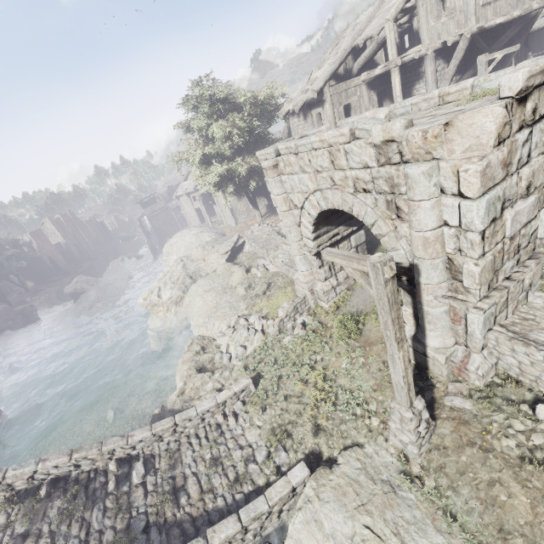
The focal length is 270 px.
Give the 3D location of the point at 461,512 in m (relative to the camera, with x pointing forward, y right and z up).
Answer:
(5.24, 3.64, -4.63)

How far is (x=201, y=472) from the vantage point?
8023 millimetres

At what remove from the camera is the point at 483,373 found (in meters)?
6.00

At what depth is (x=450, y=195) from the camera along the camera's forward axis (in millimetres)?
4891

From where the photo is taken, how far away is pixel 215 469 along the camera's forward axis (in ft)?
26.3

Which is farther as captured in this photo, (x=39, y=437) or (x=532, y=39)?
(x=532, y=39)

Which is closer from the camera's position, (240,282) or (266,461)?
(266,461)

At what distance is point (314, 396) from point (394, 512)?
11.3 ft

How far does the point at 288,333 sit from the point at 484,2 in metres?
16.7

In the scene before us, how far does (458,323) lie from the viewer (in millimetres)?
6188

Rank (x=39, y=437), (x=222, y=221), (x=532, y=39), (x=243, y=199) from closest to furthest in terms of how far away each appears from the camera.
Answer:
1. (x=39, y=437)
2. (x=532, y=39)
3. (x=243, y=199)
4. (x=222, y=221)

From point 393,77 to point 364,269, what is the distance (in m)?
14.4

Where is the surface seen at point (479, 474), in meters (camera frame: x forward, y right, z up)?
(5.29, 4.04, -3.94)

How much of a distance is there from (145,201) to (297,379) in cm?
6433

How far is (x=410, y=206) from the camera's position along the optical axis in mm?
5406

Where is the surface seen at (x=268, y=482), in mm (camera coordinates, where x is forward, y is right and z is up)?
(7441, -105, -5755)

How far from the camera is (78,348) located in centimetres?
2500

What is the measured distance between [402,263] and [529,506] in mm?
4835

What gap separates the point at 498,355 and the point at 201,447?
8.64 meters

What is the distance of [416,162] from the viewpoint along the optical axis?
200 inches

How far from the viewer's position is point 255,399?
9.82m

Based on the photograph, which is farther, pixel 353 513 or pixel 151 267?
pixel 151 267

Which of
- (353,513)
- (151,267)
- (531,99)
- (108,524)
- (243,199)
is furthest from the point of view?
(151,267)
